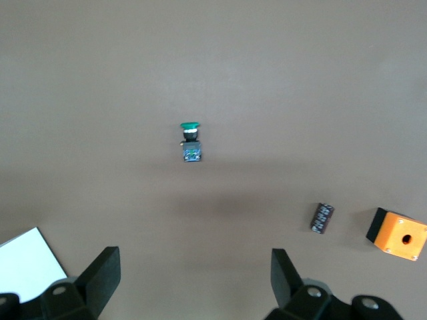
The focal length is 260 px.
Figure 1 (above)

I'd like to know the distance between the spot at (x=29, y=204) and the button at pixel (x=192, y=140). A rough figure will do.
approximately 15 inches
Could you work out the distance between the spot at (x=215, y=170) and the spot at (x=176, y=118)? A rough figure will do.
approximately 5 inches
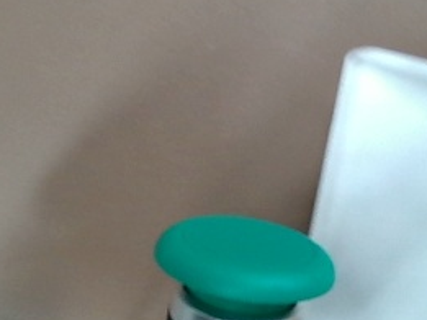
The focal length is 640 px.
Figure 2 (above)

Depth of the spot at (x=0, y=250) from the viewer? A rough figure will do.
approximately 16 inches
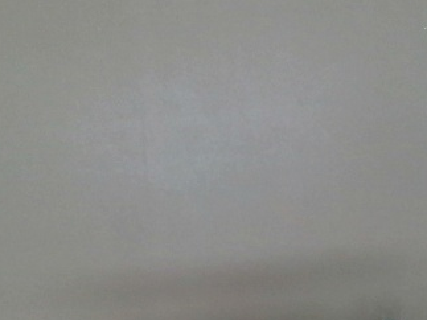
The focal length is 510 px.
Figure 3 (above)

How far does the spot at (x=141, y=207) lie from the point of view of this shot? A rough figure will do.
approximately 23 inches
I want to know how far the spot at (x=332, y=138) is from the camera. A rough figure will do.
approximately 23 inches
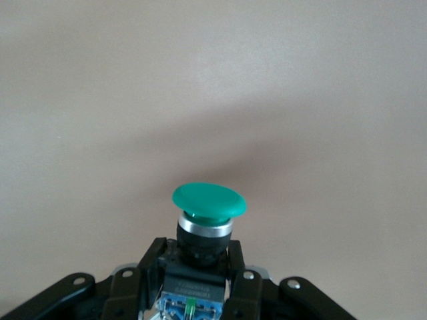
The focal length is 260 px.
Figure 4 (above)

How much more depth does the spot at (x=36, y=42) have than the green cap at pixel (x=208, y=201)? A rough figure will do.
approximately 9 inches
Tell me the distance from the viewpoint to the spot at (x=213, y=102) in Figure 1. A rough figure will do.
approximately 21 inches
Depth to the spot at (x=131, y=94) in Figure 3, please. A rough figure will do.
approximately 23 inches
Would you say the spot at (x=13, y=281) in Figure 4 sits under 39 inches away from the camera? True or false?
true
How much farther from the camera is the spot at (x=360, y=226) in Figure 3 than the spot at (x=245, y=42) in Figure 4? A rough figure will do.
10 inches
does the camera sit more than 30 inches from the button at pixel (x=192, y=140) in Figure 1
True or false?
false
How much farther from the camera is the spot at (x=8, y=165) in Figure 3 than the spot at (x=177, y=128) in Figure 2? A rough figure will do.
9 inches
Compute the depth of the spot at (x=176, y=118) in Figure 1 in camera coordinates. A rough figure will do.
approximately 21 inches
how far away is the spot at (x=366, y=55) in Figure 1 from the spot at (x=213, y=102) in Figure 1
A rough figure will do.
approximately 13 inches
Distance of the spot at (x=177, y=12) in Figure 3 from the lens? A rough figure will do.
approximately 23 inches
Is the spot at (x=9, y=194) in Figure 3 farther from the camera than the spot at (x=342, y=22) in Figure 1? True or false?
true
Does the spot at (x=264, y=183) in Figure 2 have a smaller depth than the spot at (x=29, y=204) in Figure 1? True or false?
true
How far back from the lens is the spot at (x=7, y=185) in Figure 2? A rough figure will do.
approximately 16 inches
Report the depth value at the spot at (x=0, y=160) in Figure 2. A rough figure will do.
approximately 15 inches
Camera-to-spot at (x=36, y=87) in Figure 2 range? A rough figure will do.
approximately 15 inches
